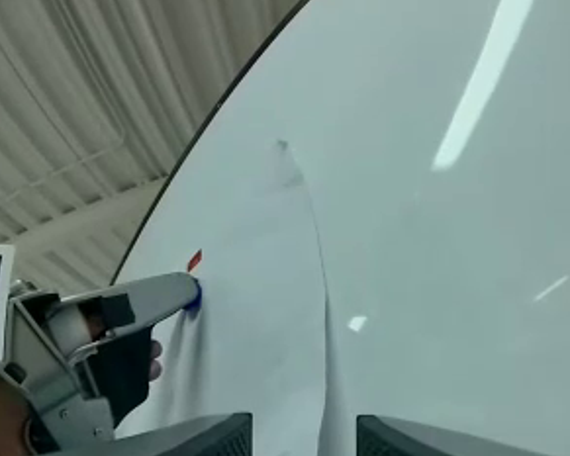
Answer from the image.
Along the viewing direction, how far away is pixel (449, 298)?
roughly 4.6 in
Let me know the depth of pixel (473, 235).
roughly 4.5 in
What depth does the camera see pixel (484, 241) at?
roughly 4.2 in
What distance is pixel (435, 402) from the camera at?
roughly 4.1 in
